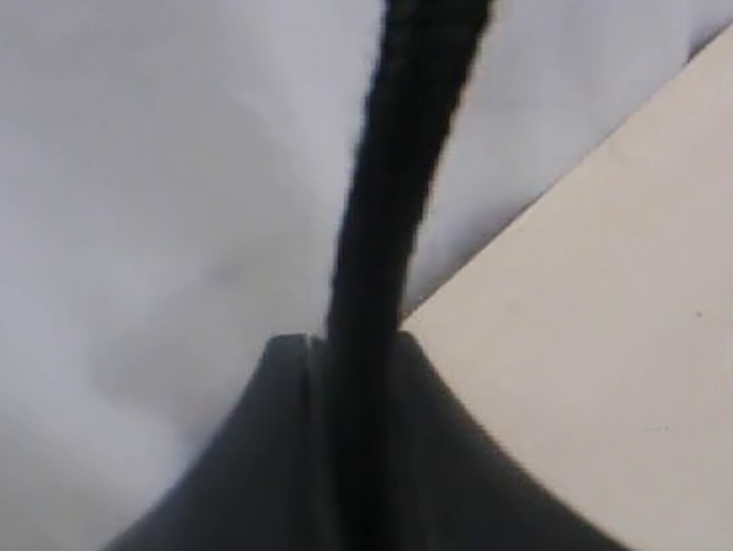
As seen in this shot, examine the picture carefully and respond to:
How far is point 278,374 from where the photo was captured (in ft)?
0.34

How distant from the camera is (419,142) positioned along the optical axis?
0.08 metres

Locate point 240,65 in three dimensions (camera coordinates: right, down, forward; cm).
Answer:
(-5.4, -9.0, 40.8)

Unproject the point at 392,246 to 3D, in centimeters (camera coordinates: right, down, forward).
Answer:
(0.2, -0.3, 9.2)

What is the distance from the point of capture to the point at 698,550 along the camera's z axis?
1.469 ft

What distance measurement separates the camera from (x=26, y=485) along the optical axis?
1.427 ft

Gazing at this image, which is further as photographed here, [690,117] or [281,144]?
[690,117]

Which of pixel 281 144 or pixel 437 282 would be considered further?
pixel 437 282

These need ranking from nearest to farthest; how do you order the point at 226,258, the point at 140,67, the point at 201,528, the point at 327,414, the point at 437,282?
the point at 201,528 < the point at 327,414 < the point at 140,67 < the point at 226,258 < the point at 437,282

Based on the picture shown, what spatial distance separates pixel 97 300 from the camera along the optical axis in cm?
41.9

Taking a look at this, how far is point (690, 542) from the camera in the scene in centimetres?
45.1

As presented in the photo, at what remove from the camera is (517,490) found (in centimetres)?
8.0

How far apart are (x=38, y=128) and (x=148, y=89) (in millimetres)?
48

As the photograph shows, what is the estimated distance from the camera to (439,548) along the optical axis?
2.80 inches

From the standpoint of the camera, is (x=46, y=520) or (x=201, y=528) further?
(x=46, y=520)

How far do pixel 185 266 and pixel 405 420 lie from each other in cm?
36.3

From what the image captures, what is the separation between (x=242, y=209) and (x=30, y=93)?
12.6 cm

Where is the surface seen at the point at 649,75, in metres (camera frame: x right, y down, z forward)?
(0.189, -0.134, 0.645)

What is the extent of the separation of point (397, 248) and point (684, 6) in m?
0.61

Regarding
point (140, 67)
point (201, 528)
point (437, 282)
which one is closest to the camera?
point (201, 528)

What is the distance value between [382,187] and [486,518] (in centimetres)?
3.0

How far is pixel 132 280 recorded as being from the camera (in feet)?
1.40

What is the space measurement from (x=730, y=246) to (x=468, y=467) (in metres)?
0.51
